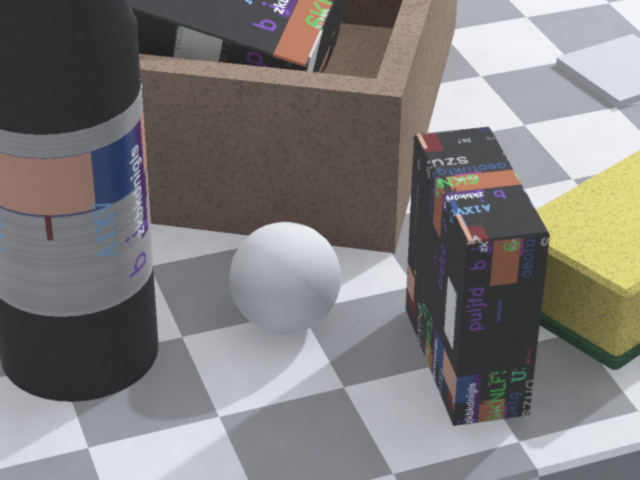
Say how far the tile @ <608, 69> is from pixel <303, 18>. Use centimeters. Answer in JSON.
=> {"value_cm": 19.1}
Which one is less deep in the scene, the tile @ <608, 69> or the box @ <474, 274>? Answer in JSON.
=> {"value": "box"}
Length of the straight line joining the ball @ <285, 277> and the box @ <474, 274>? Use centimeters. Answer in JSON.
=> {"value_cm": 8.4}
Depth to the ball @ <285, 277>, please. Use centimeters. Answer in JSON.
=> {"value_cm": 58.4}
